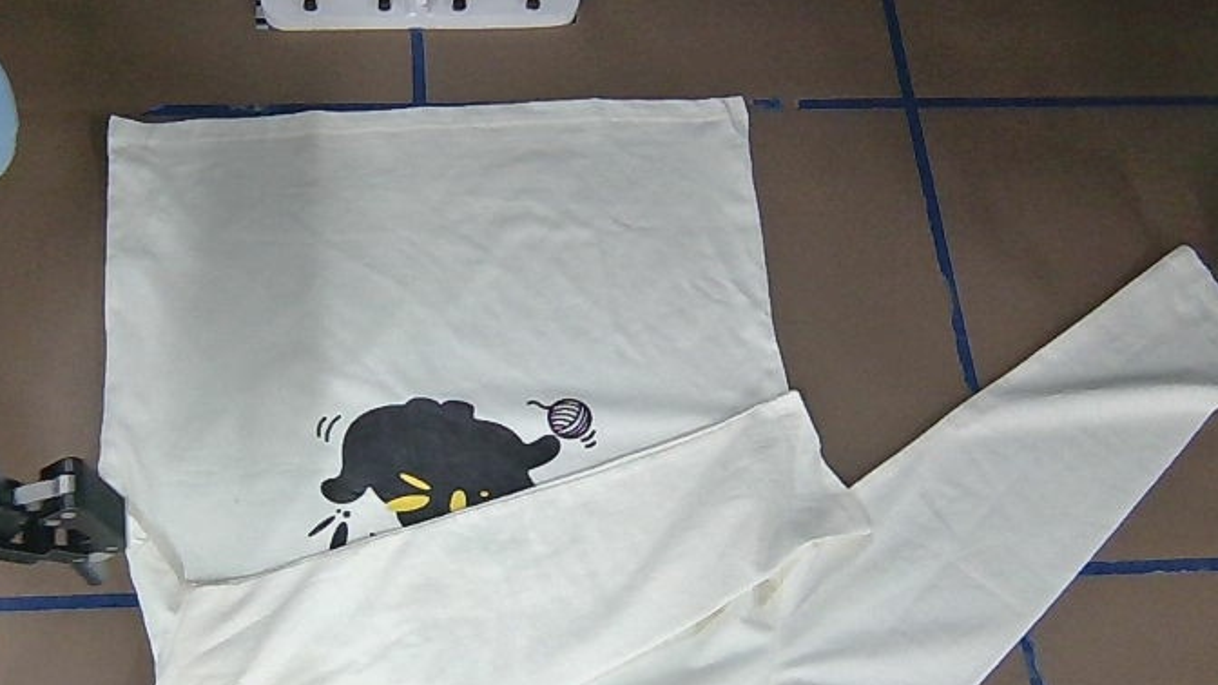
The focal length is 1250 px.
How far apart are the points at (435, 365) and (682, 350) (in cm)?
18.1
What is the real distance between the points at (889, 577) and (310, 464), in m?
0.400
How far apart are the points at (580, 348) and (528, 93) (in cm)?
23.7
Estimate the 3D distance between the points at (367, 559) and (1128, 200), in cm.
66.6
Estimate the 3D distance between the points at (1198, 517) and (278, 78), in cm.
76.7
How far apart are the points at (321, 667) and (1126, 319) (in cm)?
64.3
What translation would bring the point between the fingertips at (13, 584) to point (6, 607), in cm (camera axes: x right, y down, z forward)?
-6.6, 3.5, 15.3
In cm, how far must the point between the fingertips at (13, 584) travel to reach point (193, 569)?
17.7
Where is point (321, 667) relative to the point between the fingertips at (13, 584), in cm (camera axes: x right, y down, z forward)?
14.1, 7.2, 14.6
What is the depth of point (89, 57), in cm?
100.8
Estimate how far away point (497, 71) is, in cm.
101.7
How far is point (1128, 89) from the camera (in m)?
1.039
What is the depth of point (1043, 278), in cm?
96.3
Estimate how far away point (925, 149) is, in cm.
101.0
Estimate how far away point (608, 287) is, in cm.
93.4
